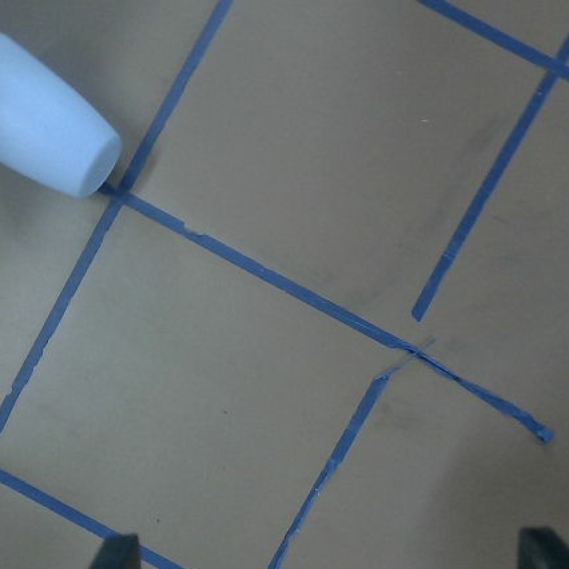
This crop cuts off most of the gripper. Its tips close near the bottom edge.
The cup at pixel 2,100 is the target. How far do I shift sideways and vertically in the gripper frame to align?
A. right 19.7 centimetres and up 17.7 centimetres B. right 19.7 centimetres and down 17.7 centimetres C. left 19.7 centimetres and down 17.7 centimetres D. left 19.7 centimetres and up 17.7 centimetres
D
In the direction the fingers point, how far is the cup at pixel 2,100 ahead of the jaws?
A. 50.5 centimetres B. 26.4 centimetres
B
